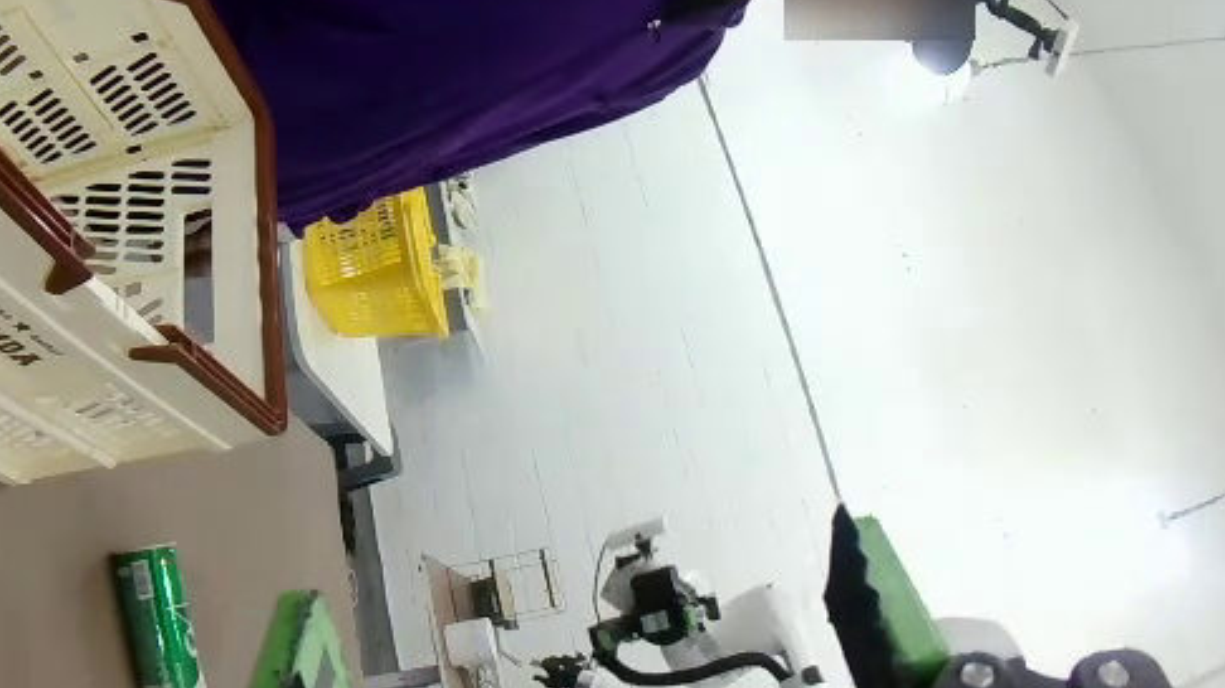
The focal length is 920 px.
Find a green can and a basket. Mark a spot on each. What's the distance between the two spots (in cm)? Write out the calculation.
Green can: pixel (152, 593), depth ≈ 64.9 cm
Basket: pixel (371, 265), depth ≈ 143.5 cm
Gap across the image ≈ 31.9 cm
Depth gap = 143.5 − 64.9 = 78.6 cm
Distance = √(gap across the image² + depth gap²) = √(31.9² + 78.6²) = 84.8 cm
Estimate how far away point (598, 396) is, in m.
4.684
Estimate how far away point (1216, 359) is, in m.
3.933
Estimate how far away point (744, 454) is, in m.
4.439
